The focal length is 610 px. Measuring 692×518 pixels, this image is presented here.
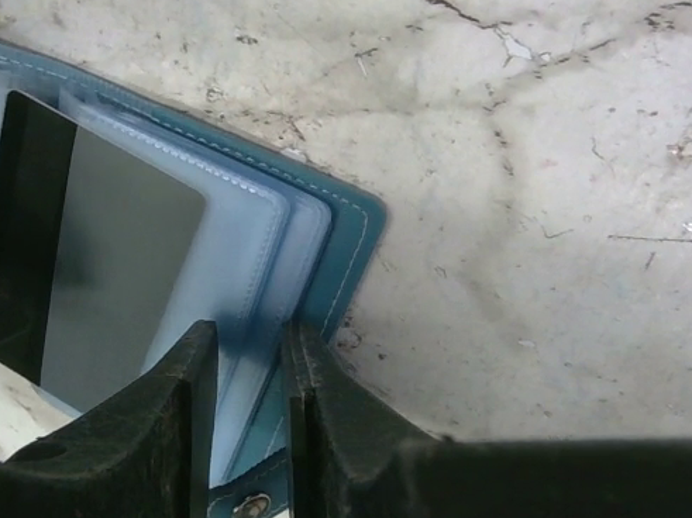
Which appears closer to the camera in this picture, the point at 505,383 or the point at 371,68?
the point at 371,68

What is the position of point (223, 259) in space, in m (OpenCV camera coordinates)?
(-0.030, 0.000, 0.144)

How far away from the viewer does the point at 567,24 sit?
113mm

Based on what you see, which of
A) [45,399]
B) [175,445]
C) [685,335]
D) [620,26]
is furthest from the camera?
[45,399]

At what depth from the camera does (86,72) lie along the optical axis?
14.0 cm

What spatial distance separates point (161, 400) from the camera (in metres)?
0.090

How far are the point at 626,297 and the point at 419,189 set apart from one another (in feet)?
0.156

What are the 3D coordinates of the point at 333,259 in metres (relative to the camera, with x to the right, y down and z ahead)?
(-0.003, 0.000, 0.142)

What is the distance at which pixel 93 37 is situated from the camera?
0.446 feet

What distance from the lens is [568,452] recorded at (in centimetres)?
3.5

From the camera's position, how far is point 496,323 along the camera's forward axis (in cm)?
14.1

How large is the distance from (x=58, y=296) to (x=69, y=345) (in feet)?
0.051

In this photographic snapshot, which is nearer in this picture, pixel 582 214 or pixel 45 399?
pixel 582 214

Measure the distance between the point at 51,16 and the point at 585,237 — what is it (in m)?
0.129

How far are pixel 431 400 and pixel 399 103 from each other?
73mm

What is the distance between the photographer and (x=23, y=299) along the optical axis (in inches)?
6.38

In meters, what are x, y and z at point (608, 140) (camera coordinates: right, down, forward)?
(0.049, -0.022, 0.120)

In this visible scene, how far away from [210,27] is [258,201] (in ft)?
0.128

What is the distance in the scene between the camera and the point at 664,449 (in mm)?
36

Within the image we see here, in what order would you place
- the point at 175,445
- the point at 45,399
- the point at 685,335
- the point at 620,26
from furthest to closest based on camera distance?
the point at 45,399 → the point at 685,335 → the point at 620,26 → the point at 175,445

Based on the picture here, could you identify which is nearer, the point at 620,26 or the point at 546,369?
the point at 620,26

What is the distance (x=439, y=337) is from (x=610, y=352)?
0.036 m

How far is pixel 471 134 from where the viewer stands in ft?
0.411
